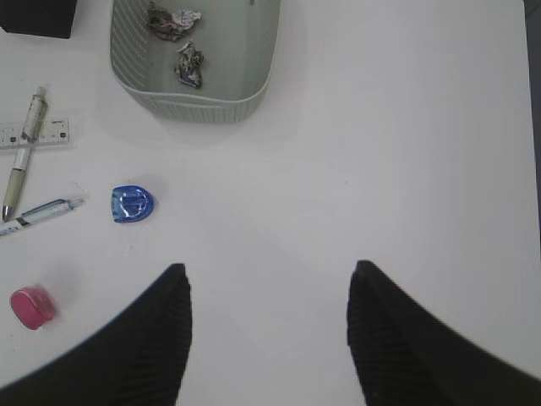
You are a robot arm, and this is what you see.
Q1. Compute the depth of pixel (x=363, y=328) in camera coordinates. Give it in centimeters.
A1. 10.4 centimeters

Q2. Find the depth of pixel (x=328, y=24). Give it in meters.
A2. 0.509 meters

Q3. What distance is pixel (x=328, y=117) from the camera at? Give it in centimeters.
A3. 48.3 centimeters

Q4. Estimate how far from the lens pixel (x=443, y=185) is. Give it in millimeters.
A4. 474 millimeters

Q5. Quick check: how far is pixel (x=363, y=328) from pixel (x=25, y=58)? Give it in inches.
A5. 19.9 inches

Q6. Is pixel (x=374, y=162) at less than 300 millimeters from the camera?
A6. No

